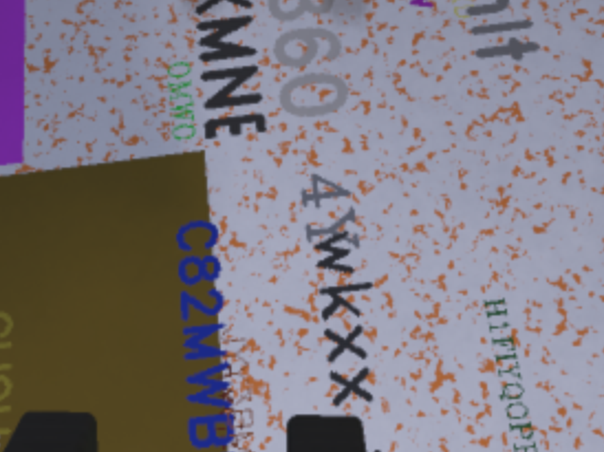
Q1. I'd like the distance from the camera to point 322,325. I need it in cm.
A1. It's roughly 18.6 cm from the lens.

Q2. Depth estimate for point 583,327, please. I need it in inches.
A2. Approximately 7.2 in.

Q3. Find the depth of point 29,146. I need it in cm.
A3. Somewhere near 20.4 cm.

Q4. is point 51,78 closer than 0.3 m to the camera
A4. Yes.

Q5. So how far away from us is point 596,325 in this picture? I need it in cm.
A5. Somewhere near 18.4 cm.

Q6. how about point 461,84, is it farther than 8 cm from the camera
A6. Yes.

